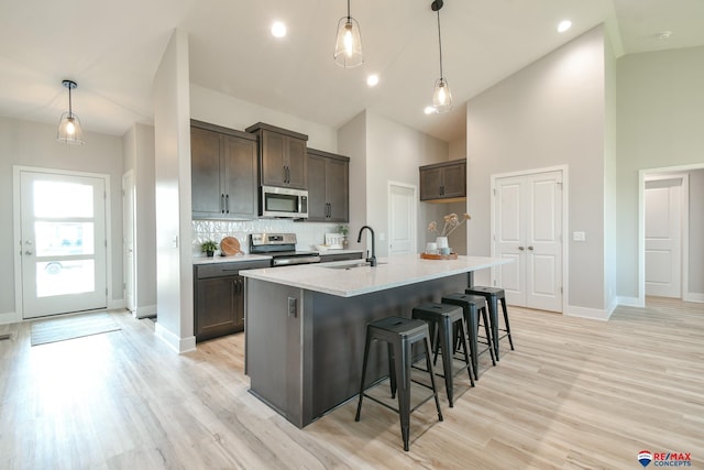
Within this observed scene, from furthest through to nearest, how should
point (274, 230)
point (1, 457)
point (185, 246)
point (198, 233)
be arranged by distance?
1. point (274, 230)
2. point (198, 233)
3. point (185, 246)
4. point (1, 457)

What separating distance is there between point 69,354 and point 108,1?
10.7 feet

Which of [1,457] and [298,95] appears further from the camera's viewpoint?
[298,95]

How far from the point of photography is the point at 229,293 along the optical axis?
3.71 m

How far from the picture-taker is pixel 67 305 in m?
4.75

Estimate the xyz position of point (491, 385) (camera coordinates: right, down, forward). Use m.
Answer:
(1.08, 1.17, 2.52)

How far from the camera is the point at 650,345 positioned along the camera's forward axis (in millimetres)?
3416

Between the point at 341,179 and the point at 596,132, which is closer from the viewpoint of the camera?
the point at 596,132

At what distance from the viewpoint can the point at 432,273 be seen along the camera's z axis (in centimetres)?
223

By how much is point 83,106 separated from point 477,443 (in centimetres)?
550

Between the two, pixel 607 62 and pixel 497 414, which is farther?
pixel 607 62

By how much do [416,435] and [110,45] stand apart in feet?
14.1

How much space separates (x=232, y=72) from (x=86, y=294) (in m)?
3.94

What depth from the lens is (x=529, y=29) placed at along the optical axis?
418 centimetres

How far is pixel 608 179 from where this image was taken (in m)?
4.56

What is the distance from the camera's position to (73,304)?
4.79 metres

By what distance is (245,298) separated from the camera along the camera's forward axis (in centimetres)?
249

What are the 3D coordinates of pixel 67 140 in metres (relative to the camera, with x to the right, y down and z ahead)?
(-3.06, -1.02, 3.50)

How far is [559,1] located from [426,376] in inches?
175

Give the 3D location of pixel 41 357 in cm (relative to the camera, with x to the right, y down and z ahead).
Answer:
(-299, 117, 313)

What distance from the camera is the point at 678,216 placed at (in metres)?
5.40

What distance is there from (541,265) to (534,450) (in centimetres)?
361

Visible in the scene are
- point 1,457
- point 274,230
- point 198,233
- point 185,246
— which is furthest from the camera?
point 274,230
